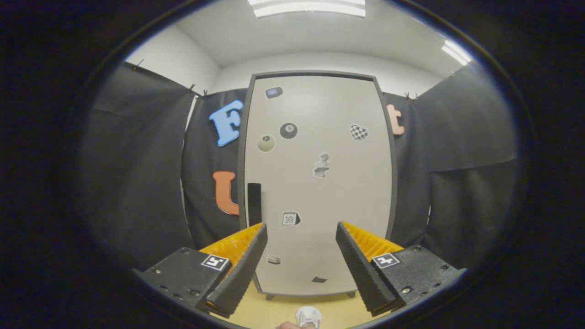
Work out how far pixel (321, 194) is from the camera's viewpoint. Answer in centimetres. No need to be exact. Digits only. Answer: 32
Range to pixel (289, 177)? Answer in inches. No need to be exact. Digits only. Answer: 13
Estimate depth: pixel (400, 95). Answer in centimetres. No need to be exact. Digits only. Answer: 86
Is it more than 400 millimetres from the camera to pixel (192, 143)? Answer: Yes
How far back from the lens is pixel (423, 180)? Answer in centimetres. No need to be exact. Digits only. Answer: 79
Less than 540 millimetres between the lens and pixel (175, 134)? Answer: No
